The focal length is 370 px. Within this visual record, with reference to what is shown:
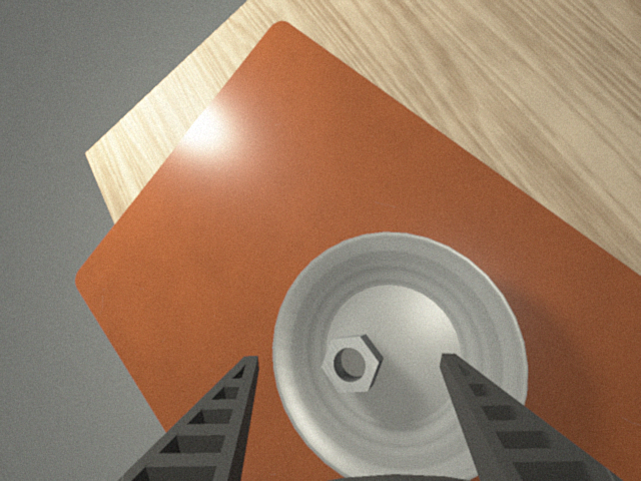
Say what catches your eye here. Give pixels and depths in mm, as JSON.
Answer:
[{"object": "nut", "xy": [339, 371], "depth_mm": 280}, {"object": "plate", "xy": [411, 334], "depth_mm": 278}]

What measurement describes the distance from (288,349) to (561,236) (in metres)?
0.22

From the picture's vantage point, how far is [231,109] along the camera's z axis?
37.1 cm

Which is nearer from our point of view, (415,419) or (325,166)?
(415,419)

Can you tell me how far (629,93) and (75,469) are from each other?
2.15 meters

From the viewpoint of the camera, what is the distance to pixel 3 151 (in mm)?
2084

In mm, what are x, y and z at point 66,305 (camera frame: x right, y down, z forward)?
(-1212, 308, 1743)

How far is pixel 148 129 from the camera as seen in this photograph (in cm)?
40.8

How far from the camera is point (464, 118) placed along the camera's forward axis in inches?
11.44

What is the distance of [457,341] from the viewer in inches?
10.47

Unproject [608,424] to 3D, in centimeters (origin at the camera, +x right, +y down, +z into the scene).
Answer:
(18.3, 11.7, 23.3)

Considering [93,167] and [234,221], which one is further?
[93,167]

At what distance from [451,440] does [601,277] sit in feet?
0.49

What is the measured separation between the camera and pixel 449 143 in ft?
0.95

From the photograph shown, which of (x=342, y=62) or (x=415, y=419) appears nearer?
(x=415, y=419)

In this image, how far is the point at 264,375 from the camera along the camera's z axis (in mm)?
318

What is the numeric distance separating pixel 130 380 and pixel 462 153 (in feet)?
5.57

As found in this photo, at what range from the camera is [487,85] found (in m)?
0.29
